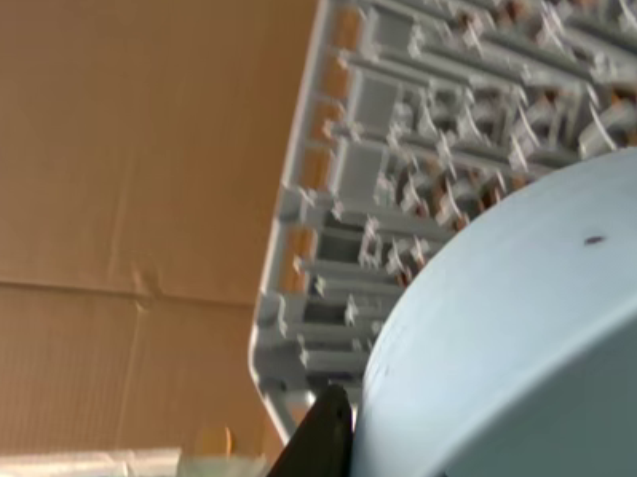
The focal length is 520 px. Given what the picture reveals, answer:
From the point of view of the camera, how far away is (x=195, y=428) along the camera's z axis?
0.673 m

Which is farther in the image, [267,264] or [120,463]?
[120,463]

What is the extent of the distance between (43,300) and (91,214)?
0.106m

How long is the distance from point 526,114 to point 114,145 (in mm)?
435

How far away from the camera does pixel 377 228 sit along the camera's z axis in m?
0.422

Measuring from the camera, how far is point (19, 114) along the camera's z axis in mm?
535

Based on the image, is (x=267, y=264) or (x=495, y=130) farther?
(x=267, y=264)

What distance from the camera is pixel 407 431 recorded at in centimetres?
6.6

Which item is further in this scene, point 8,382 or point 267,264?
point 8,382

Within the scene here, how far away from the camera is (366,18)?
0.421m

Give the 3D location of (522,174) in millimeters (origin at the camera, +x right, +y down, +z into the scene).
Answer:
(108, -34, 265)

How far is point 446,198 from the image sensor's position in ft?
1.166

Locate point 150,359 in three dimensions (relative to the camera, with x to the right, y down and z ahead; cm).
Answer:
(-19.7, 14.4, 63.4)

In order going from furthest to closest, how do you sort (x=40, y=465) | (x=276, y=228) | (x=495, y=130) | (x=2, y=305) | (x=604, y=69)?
(x=40, y=465)
(x=2, y=305)
(x=276, y=228)
(x=495, y=130)
(x=604, y=69)

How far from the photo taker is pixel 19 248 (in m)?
0.560

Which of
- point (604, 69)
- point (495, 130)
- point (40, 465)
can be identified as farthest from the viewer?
point (40, 465)

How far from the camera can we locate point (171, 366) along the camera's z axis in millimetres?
644

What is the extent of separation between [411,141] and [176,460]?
560 millimetres

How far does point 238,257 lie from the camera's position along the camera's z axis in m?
0.641

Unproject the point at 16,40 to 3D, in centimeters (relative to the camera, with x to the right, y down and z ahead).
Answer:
(-29.1, -19.2, 52.1)

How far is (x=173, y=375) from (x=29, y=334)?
162 millimetres

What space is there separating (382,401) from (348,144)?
1.239 feet

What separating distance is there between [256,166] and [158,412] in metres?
0.323
